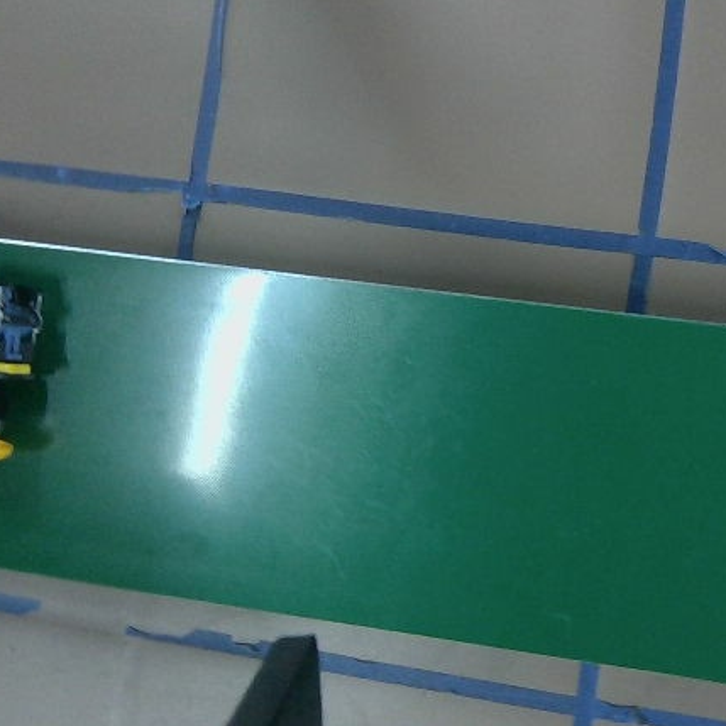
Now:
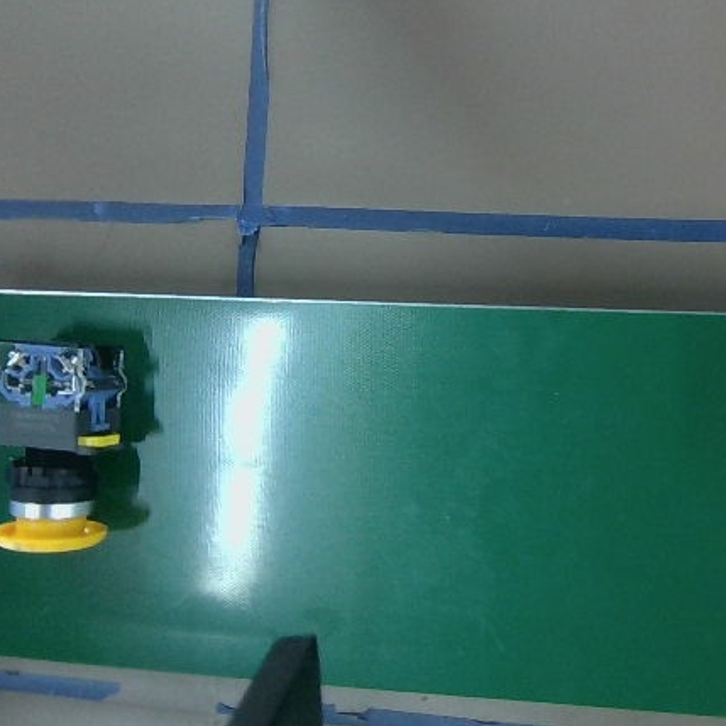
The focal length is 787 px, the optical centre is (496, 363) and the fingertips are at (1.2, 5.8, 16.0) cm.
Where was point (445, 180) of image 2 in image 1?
[369, 175]
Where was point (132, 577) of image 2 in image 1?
[34, 493]
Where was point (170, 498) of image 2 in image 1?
[74, 427]
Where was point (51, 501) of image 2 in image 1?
out of view
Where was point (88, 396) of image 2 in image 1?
[4, 329]
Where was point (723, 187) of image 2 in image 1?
[608, 202]
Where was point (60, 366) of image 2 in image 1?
out of view
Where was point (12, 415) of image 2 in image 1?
out of view
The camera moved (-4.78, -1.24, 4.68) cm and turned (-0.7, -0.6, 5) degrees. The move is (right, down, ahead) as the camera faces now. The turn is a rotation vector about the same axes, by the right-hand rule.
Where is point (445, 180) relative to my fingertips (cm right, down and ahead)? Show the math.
Same point in image 1: (369, 175)
Lens distortion: small
Corrected for the turn = (369, 175) rotated by (0.7, 0.6, -5) degrees = (361, 177)
Shift in x = 361 - 445 = -84 px
Pixels from centre = 361 - 496 = -135 px
Depth = (focal length × move right - pixels from centre × move ahead) / shift = (787 × (-4.78) - (-135) × 4.68) / (-84) = (-3761.86 - (-631.8)) / (-84) = -3130.06 / (-84) = 37.3 cm
Right of the camera = (x - centre x) × depth / focal length = (445 - 496) × 37.3 / 787 = -2.4 cm
Down from the camera = (y - centre y) × depth / focal length = (180 - 363) × 37.3 / 787 = -8.7 cm
From the fingertips = (right, down, depth) - fingertips = (-2.4, -8.7, 37.3) - (1.2, 5.8, 16.0) = (-3.6, -14.5, 21.3) cm
If I closed now, would that point be between the fingertips? no
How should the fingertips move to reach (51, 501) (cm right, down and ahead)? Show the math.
Same point in image 1: out of view, so can't triangulate
Depth by eye ≈ 30.5 cm
Right of the camera = (x - centre x) × depth / focal length = (51 - 496) × 30.5 / 787 = -17.2 cm
Down from the camera = (y - centre y) × depth / focal length = (501 - 363) × 30.5 / 787 = 5.3 cm
From the fingertips = (right, down, depth) - fingertips = (-17.2, 5.3, 30.5) - (1.2, 5.8, 16.0) = (-18.4, -0.5, 14.5) cm
If I closed now, would that point be between the fingertips? no
